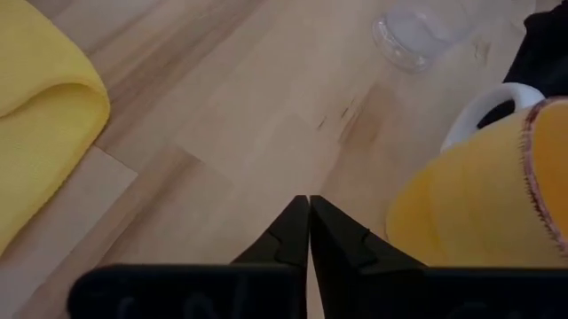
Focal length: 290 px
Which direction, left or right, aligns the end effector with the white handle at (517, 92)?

Right

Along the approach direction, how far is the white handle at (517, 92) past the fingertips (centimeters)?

8.0 cm

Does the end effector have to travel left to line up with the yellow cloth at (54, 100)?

Yes

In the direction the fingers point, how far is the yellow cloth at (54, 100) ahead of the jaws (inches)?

2.0 in

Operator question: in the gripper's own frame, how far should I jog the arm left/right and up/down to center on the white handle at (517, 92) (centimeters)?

13.0 cm right, 3.7 cm up

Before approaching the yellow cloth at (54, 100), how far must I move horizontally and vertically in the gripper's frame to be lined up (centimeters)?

12.9 cm left, 3.6 cm up

